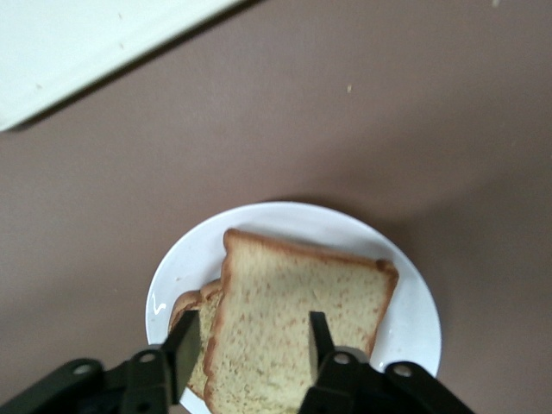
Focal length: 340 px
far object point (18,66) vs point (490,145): point (18,66)
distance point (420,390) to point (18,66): 33.6 centimetres
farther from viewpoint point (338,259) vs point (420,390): point (338,259)
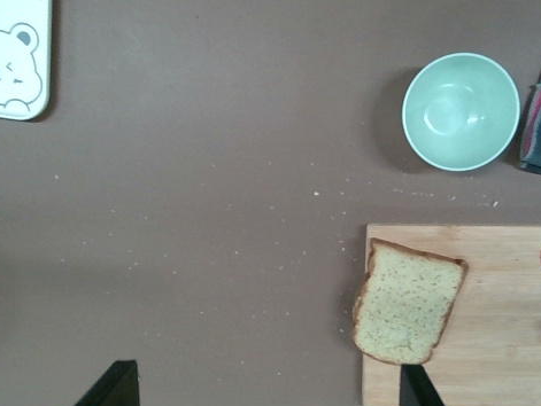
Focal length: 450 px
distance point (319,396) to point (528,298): 28.5 centimetres
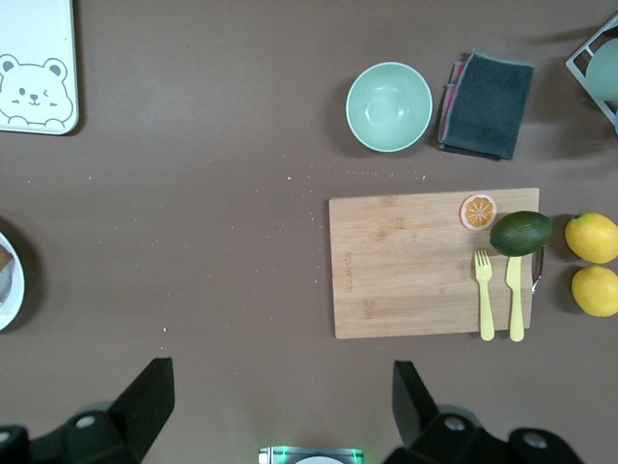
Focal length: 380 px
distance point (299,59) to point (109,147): 32.5 centimetres
